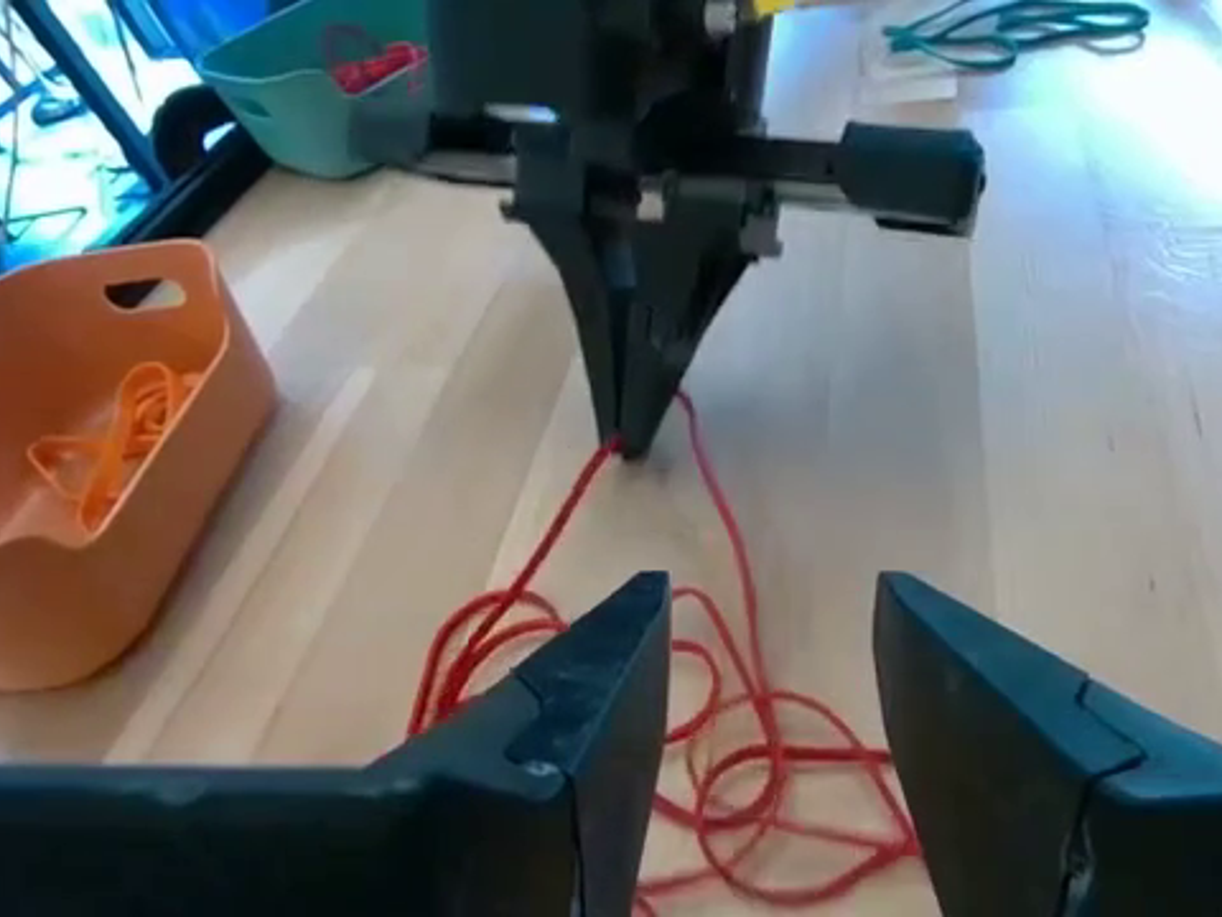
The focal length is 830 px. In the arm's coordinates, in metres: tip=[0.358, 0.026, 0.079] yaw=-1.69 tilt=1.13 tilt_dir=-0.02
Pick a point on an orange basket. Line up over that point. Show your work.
Orange basket: pixel (57, 485)
Spot straight below the gripper: (830, 848)
Error right in the picture ≈ -0.259 m
Error up in the picture ≈ 0.133 m
Picture right, in the arm's axes = (cos(yaw), sin(yaw)) = (cos(-1.69), sin(-1.69)) = (-0.119, -0.993)
Picture up, in the arm's axes = (-sin(yaw), cos(yaw)) = (0.993, -0.119)
Move = error right × picture right + error up × picture up = -0.259 × (-0.119, -0.993) + 0.133 × (0.993, -0.119) = (0.163, 0.241) m
Goal = tip + move = (0.358, 0.026) + (0.163, 0.241) = (0.521, 0.267) m
Distance to move = √(0.163² + 0.241²) = 0.291 m
Lined up to begin with (within 0.02 m)? 0.291 ≥ 0.02, so no
